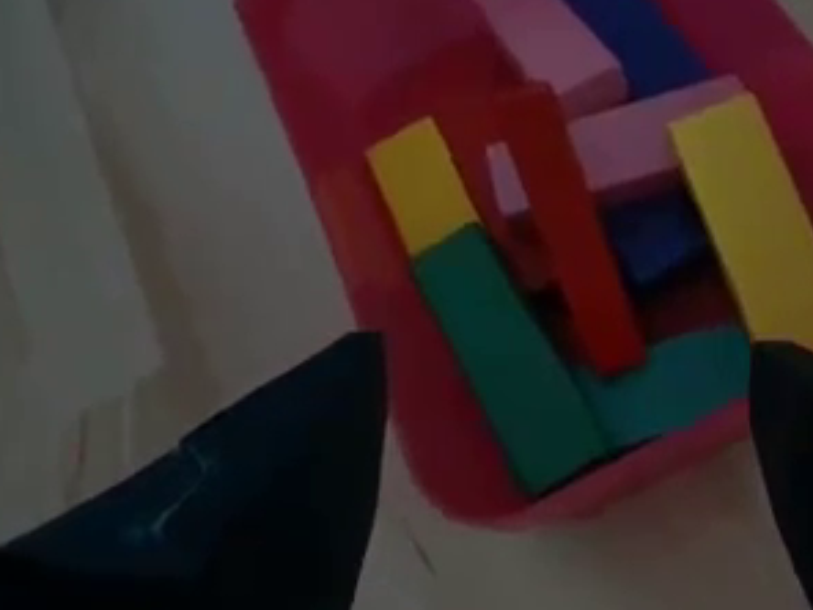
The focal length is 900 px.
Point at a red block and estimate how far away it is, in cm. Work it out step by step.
Location: (531, 119)
Edge pixels: (518, 88), (624, 369)
Size in the image = sqrt((624 - 518)**2 + (369 - 88)**2) = 300 px
Real size ~ 7.7 cm
Distance from the camera = focal length * real size / size in the image = 900 * 7.7 / 300 = 23.1 cm
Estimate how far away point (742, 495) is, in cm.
23.4
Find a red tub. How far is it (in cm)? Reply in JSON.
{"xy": [355, 6], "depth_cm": 29.1}
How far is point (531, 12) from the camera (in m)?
0.285
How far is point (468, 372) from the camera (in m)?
0.235
